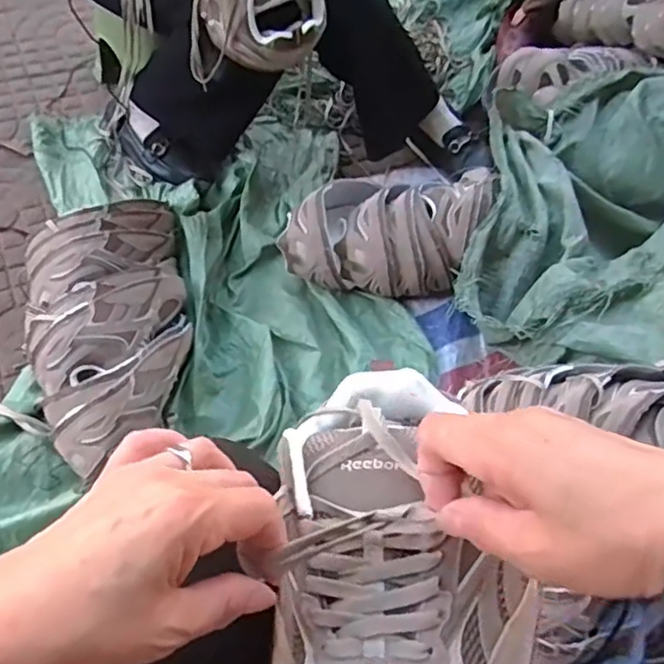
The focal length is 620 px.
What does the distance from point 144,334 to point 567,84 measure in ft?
2.933

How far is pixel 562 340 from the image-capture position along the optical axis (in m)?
0.937

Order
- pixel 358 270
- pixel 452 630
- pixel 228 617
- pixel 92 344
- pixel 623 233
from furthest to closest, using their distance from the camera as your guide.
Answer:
1. pixel 623 233
2. pixel 358 270
3. pixel 92 344
4. pixel 452 630
5. pixel 228 617

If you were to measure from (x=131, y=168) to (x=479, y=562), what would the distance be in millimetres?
1044

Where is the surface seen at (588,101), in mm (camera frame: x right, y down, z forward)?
(474, -427, 1147)

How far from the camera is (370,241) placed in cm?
96.6

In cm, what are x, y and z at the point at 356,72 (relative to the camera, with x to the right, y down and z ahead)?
(4.2, -44.6, 106.5)

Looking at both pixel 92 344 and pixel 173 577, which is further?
pixel 92 344

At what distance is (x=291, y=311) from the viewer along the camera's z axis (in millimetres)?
994

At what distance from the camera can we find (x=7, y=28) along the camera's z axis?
1.377 meters

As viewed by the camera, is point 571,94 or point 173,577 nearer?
point 173,577

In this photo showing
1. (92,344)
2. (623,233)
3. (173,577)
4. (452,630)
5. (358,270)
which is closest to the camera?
(173,577)

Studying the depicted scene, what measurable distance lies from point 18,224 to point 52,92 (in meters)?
0.365

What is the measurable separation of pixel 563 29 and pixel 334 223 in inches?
31.82

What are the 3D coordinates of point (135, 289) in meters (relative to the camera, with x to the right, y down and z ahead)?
(-0.274, -0.059, 0.863)

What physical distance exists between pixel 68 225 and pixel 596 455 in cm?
82.6

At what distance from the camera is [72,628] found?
0.719ft

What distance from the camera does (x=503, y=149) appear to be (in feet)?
3.480

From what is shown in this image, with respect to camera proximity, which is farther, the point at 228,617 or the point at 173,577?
the point at 228,617

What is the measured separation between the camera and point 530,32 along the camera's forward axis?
4.661ft

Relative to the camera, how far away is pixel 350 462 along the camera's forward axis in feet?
1.115

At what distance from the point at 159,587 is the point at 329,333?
2.475 feet

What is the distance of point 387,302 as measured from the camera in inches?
41.37
